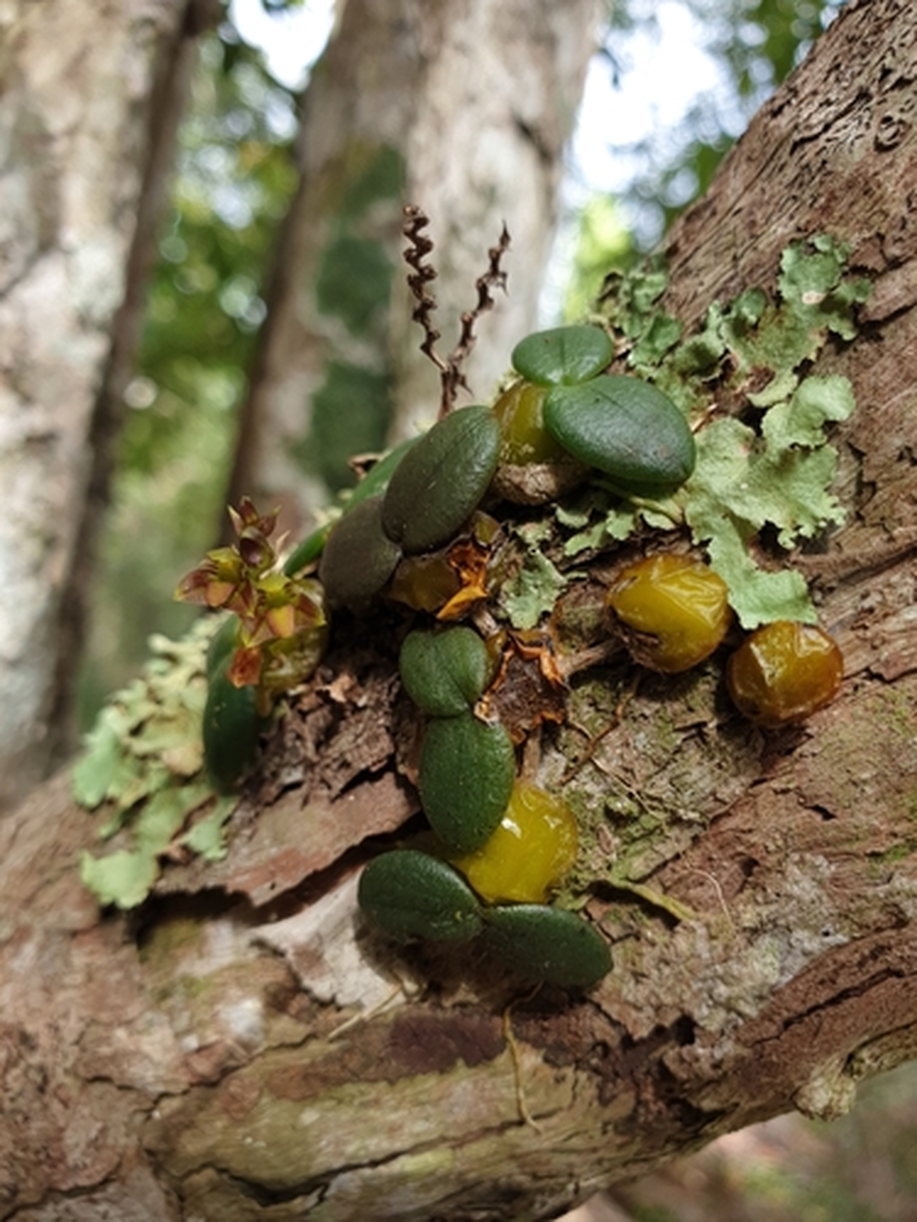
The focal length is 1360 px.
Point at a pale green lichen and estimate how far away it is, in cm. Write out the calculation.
Location: (749, 446)
Endpoints: (744, 626), (793, 245)
Apparent size = √((793 − 744)² + (626 − 245)²) = 384 px
True size ≈ 4.7 cm
Distance from the camera = focal length × true size ÷ apparent size = 1360 × 4.7 ÷ 384 = 16.6 cm
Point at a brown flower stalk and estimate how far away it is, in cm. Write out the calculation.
Location: (429, 301)
Endpoints: (414, 204), (453, 406)
Apparent size = √((453 − 414)² + (406 − 204)²) = 206 px
True size ≈ 2.6 cm
Distance from the camera = focal length × true size ÷ apparent size = 1360 × 2.6 ÷ 206 = 17.2 cm
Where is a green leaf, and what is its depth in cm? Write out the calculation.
Location: (419, 898)
Endpoints: (360, 876), (480, 922)
Apparent size = √((480 − 360)² + (922 − 876)²) = 129 px
True size ≈ 1.6 cm
Distance from the camera = focal length × true size ÷ apparent size = 1360 × 1.6 ÷ 129 = 16.9 cm
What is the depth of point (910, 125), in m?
0.162
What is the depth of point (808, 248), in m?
0.168
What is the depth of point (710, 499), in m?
0.167
